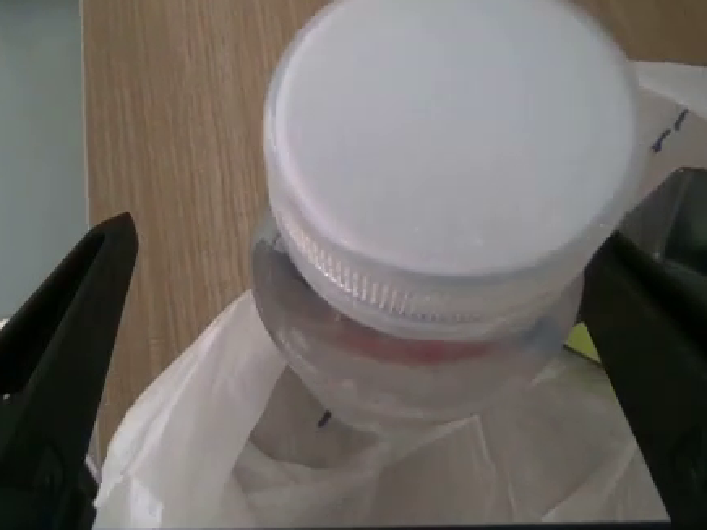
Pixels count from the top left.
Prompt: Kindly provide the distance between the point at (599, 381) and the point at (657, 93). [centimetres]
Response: Approximately 11.4 cm.

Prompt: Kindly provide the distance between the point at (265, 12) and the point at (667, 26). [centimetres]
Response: Approximately 22.2 cm.

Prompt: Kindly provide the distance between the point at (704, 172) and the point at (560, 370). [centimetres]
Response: Approximately 10.7 cm.

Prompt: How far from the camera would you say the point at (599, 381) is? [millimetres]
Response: Approximately 230 mm.

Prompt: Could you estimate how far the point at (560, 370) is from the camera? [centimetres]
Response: Approximately 23.5 cm.

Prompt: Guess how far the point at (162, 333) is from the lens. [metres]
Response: Approximately 0.240 m.

